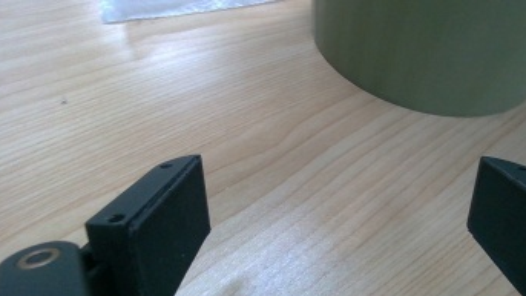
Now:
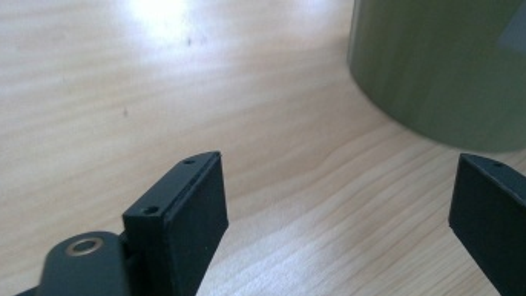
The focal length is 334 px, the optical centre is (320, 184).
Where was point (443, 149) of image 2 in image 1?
[418, 117]
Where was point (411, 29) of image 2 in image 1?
out of view
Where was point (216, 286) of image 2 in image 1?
hidden
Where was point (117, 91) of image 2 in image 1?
[55, 78]
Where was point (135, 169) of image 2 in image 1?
[73, 160]
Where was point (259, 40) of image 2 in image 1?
[215, 16]
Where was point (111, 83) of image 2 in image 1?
[48, 70]
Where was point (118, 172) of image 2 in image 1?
[54, 165]
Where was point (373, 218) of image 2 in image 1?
[341, 195]
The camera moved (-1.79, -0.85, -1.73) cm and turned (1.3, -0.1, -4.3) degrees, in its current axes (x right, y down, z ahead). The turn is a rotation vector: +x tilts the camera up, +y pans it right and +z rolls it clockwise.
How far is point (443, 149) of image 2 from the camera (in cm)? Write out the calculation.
Match in image 1: (418, 117)
Lens distortion: small
Corrected for the turn = (418, 117) rotated by (-1.3, 0.1, 4.3) degrees = (423, 132)
Shift in x = 423 - 443 = -20 px
Pixels from centre = 423 - 320 = 103 px
Depth = (focal length * move right - pixels from centre * move ahead) / shift = (334 * (-1.79) - 103 * (-1.73)) / (-20) = (-597.86 - (-178.19)) / (-20) = -419.67 / (-20) = 21.0 cm
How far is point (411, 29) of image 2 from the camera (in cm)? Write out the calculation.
Match in image 1: out of view, so can't triangulate
Estimated depth ≈ 17.2 cm
